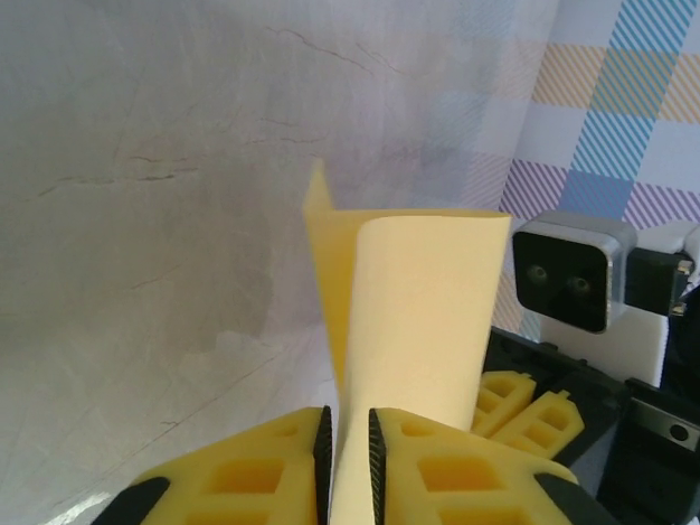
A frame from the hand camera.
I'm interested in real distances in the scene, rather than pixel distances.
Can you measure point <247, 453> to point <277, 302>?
~4.2 in
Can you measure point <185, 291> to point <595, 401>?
~6.0 in
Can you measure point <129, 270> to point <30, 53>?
~2.0 in
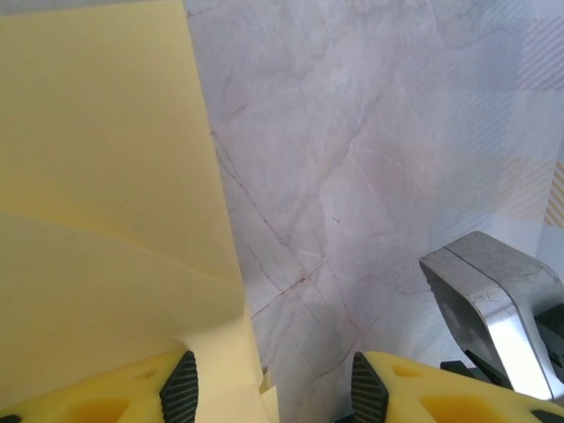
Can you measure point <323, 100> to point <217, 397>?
~3.4 in
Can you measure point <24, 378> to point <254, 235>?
~2.3 in
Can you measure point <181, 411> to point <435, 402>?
~1.9 in
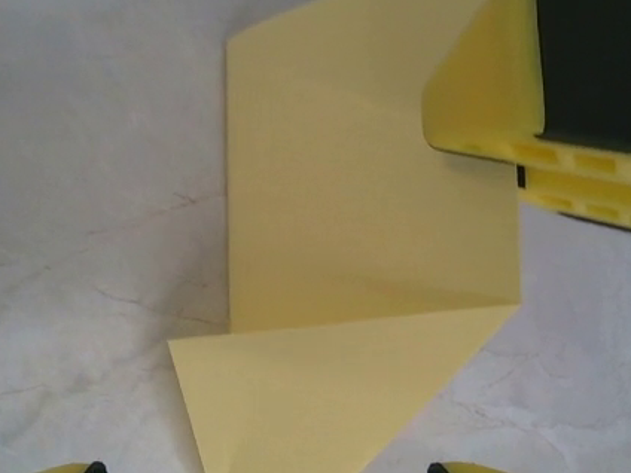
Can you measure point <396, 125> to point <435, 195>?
~0.9 in
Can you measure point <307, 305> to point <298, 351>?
~0.6 in
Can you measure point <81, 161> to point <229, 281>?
~2.5 in
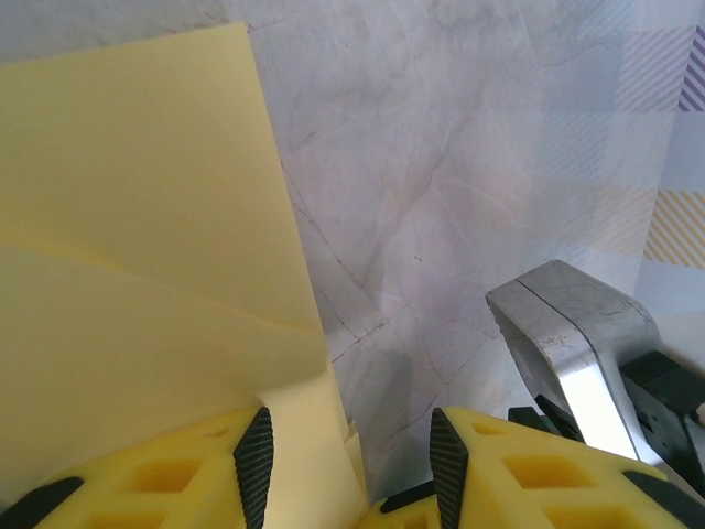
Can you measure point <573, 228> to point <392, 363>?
~6.9 in
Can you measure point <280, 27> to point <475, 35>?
~2.9 in
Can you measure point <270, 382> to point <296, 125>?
~2.2 in
